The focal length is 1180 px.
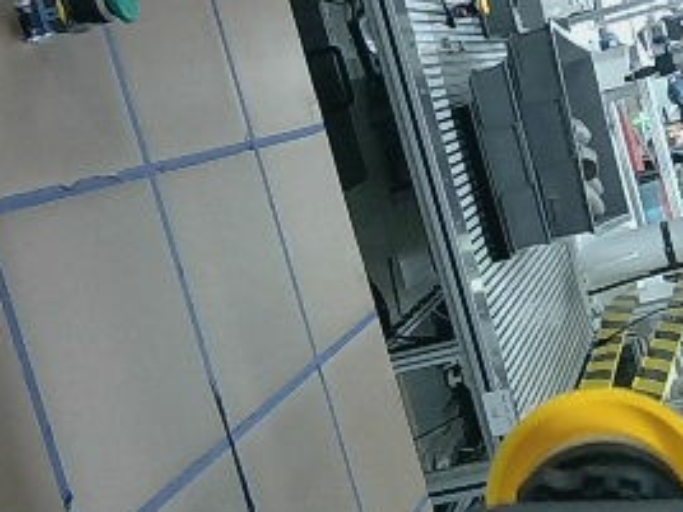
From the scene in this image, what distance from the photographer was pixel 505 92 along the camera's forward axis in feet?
7.515

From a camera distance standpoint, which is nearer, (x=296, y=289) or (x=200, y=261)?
(x=200, y=261)

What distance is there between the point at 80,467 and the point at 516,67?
1616 millimetres

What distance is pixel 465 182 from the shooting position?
2.191m

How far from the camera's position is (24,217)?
846 millimetres

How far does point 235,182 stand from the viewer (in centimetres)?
118.9

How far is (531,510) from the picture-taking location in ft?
0.507

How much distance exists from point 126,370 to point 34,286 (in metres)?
0.118

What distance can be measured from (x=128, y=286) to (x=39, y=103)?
6.13 inches

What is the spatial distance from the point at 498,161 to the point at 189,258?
1336 mm

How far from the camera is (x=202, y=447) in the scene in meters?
1.007

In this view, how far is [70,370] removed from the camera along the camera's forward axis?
2.811 ft

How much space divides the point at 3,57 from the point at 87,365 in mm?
225

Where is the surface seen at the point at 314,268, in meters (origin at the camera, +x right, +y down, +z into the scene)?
(-0.029, 0.014, 1.337)

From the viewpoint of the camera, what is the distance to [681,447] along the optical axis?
0.607ft

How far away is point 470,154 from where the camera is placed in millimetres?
2240

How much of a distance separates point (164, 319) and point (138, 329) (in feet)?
0.149

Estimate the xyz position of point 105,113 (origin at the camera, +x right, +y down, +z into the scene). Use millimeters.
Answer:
(-187, -115, 982)

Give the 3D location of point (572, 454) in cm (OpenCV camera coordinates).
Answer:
(3.5, 3.1, 18.0)
